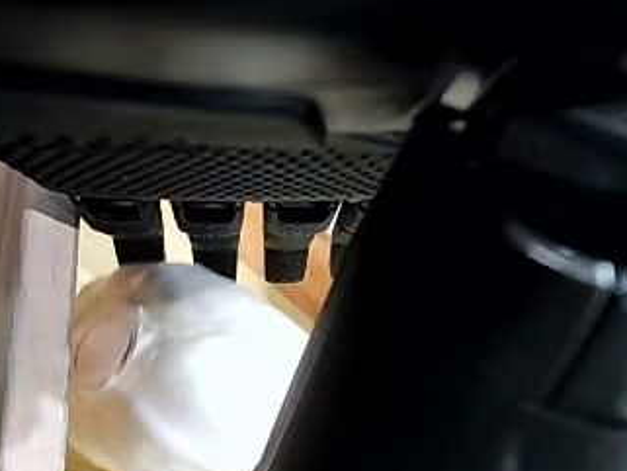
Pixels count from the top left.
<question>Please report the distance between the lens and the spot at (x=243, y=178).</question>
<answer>The spot at (x=243, y=178) sits about 7.9cm away.</answer>
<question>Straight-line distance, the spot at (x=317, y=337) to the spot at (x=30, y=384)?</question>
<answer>About 5.5cm.</answer>
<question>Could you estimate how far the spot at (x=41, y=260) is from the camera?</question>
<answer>The spot at (x=41, y=260) sits about 9.9cm away.</answer>
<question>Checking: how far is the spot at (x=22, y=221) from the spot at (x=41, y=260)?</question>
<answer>Roughly 0.8cm.</answer>
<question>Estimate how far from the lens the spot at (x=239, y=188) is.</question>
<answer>8.2cm.</answer>
